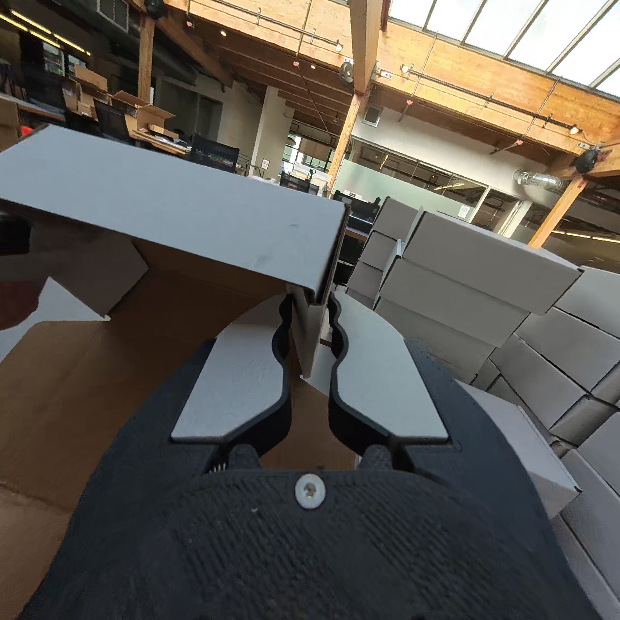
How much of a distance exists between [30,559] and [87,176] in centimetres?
18.5

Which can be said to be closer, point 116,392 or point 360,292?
point 116,392

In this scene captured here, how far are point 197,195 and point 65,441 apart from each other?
15.8 centimetres

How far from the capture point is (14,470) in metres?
0.138

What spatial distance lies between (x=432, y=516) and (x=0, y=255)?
17.1 centimetres

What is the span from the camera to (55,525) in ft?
0.444

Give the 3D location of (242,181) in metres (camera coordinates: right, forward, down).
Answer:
(-0.029, 0.113, -0.056)

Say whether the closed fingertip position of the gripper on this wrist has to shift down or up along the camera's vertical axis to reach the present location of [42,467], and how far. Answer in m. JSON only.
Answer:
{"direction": "down", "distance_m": 0.092}

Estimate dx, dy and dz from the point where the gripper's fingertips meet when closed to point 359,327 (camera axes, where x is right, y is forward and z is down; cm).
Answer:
(1.9, -4.5, 1.5)

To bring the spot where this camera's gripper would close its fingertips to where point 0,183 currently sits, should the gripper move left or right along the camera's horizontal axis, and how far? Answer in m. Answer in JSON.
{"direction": "left", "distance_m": 0.117}

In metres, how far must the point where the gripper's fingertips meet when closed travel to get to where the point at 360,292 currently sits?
0.347

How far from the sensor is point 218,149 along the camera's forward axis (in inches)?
94.93

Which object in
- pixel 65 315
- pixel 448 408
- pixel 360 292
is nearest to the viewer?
pixel 448 408

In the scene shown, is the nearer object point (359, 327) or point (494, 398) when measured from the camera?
point (359, 327)

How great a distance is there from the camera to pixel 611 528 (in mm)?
210

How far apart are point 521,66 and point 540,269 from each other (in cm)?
736.3

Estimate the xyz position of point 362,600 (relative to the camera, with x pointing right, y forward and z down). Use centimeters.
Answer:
(0.8, 3.8, 4.2)

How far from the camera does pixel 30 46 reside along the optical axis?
469.5 centimetres

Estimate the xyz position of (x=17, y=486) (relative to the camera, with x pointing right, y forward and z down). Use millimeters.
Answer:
(-154, 137, 93)

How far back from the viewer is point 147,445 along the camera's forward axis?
0.061 meters

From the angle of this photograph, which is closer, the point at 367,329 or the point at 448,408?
the point at 448,408

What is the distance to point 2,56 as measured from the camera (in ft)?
14.428

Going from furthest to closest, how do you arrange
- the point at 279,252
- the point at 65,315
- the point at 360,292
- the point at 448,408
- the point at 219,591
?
1. the point at 360,292
2. the point at 65,315
3. the point at 279,252
4. the point at 448,408
5. the point at 219,591

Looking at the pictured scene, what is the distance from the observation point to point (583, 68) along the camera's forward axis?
4.602m

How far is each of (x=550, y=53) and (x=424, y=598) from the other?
770.6 cm

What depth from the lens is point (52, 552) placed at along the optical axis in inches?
5.18

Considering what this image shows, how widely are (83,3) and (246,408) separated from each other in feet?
26.697
